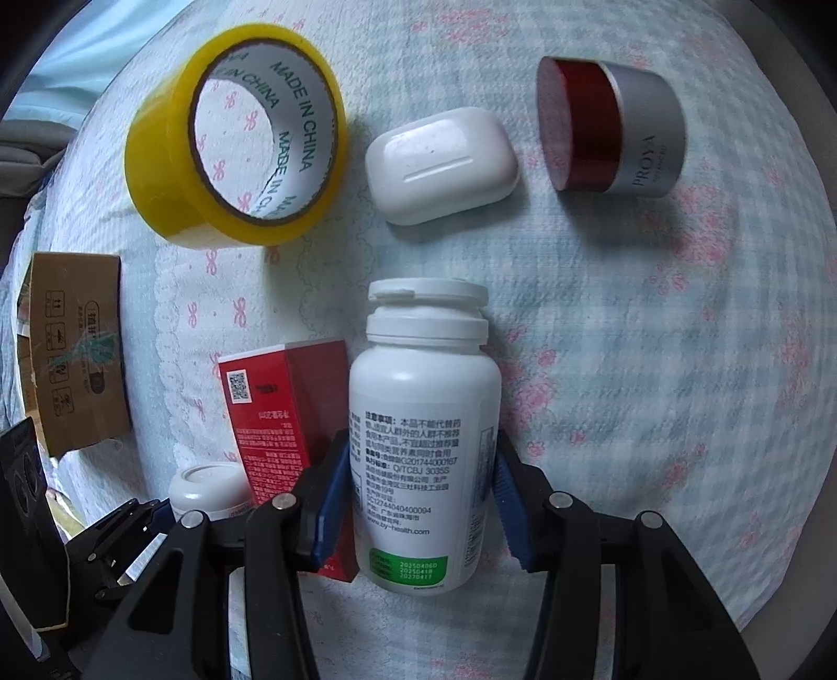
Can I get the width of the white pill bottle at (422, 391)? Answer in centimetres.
4 cm.
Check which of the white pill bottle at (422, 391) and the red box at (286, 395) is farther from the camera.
The red box.
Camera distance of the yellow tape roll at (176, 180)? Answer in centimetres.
6 cm.
